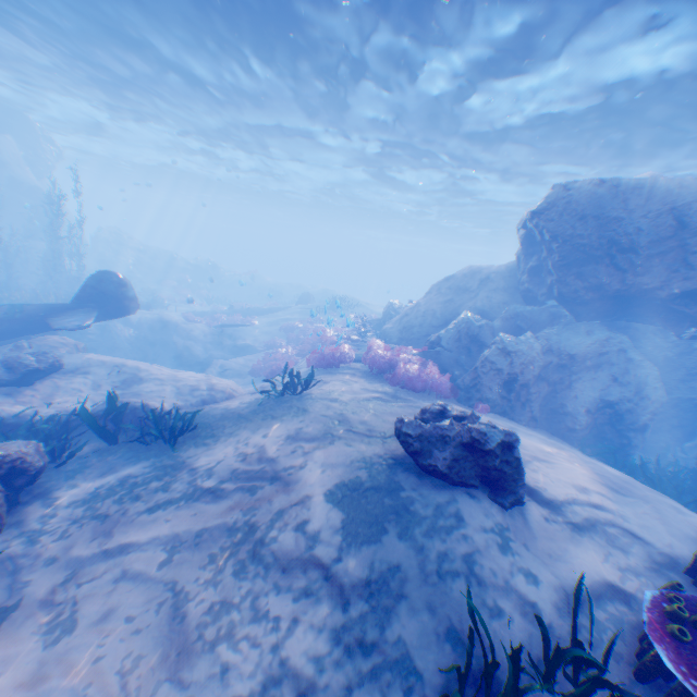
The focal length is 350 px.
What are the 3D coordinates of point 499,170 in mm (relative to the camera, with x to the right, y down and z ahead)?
(9373, -11065, 21656)

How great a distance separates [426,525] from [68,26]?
72.0 feet

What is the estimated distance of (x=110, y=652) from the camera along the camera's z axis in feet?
12.3

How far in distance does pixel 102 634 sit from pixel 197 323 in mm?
20431

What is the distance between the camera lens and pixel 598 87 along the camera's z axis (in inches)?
482

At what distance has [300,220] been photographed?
61906mm

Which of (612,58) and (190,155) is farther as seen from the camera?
(190,155)

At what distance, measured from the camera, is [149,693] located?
3436 mm

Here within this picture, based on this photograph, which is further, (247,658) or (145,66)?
(145,66)

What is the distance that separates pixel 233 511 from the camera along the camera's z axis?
17.0 ft

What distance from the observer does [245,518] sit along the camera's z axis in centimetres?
504

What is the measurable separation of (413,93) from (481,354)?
1171cm

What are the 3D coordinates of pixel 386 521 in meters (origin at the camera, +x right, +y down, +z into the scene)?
(0.51, 2.36, 4.77)

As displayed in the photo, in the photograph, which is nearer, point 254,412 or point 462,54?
point 254,412

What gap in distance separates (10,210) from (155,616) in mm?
33629

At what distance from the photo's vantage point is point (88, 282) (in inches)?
490

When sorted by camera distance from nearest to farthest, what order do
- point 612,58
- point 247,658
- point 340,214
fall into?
point 247,658 → point 612,58 → point 340,214

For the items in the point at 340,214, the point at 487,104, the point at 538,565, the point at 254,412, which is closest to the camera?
the point at 538,565

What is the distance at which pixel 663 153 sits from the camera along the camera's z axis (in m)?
16.0

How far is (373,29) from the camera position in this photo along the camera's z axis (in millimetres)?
11328

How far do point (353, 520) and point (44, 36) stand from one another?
23268 millimetres

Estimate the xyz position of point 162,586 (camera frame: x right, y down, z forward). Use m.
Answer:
(-2.30, 2.95, 4.32)

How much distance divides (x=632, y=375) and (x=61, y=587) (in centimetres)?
1391
